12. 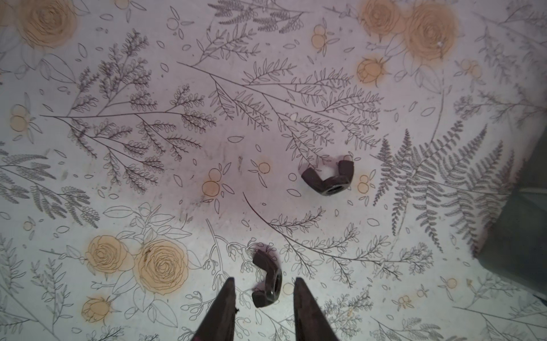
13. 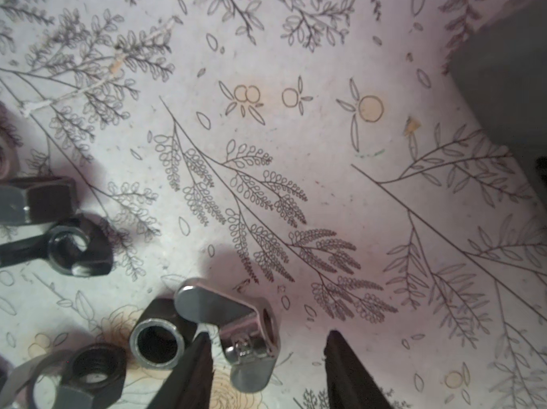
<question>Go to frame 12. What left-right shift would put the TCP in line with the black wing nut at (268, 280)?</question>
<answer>Right 0.003 meters.</answer>
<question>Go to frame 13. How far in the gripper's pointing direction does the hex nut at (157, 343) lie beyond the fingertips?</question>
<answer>0.005 meters.</answer>
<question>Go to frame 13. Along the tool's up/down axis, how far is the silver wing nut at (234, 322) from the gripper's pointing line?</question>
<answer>Up 0.010 meters.</answer>
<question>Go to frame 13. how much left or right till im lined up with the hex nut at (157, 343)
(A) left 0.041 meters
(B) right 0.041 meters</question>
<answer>(A) left 0.041 meters</answer>
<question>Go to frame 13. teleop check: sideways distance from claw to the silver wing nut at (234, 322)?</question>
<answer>Left 0.011 meters.</answer>
